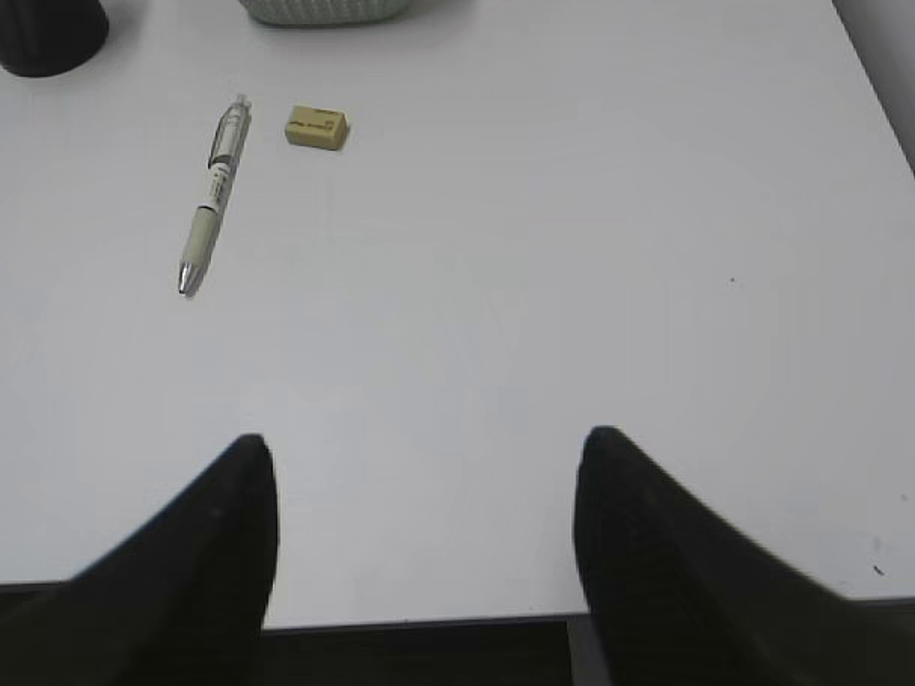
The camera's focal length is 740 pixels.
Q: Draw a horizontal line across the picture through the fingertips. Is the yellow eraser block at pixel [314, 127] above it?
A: yes
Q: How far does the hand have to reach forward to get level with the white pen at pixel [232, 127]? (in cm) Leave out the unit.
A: 36.3
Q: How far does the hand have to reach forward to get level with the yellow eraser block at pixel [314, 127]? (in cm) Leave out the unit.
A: 34.4
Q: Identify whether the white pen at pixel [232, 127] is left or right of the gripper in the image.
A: left
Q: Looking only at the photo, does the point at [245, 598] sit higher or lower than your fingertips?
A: lower
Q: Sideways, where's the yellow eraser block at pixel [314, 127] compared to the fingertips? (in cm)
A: 6.0 left
